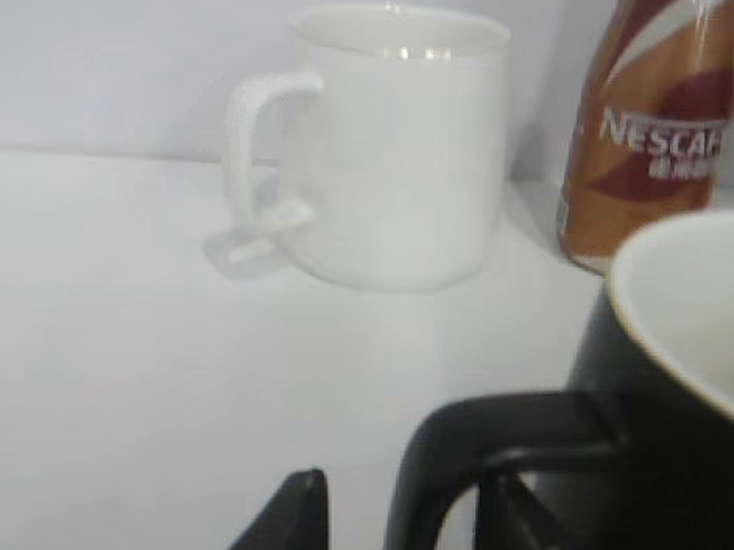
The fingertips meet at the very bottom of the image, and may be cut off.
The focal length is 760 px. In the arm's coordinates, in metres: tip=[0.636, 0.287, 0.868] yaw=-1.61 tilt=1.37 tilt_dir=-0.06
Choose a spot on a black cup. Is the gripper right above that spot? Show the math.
Black cup: at (726, 441)
Going straight down, the gripper lands at: (401, 546)
Offset right in the image ≈ 0.037 m
Offset up in the image ≈ -0.008 m (as if seen from straight overhead; perspective puts the point's pixel above the landing spot)
Image right, in the arm's axes = (cos(yaw), sin(yaw)) = (cos(-1.61), sin(-1.61)) = (-0.039, -0.999)
Image up, in the arm's axes = (-sin(yaw), cos(yaw)) = (0.999, -0.039)
Move = offset right * image right + offset up * image up = 0.037 * (-0.039, -0.999) + (-0.008) * (0.999, -0.039) = (-0.009, -0.037) m
New position = tip + move = (0.636, 0.287) + (-0.009, -0.037) = (0.627, 0.250) m
Length of the move = sqrt((-0.009)^2 + (-0.037)^2) = 0.038 m
Lined up (within 0.02 m)? 0.038 >= 0.02, so no
